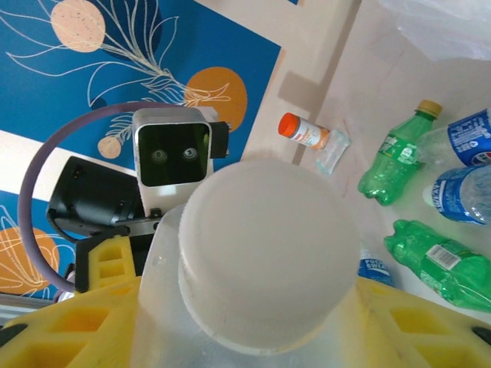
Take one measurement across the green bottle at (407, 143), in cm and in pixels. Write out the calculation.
True size ~ 15.2 cm
Edges: (374, 197), (433, 102)
Size in pixels = sqrt((433 - 374)**2 + (197 - 102)**2) = 112 px
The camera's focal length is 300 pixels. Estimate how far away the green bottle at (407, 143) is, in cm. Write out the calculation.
Distance = focal length * true size / size in pixels = 300 * 15.2 / 112 = 40.7 cm
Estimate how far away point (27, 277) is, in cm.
68.9
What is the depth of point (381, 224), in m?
0.478
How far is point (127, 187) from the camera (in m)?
0.250
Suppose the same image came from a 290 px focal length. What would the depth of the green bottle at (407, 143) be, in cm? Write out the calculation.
Distance = focal length * true size / size in pixels = 290 * 15.2 / 112 = 39.4 cm
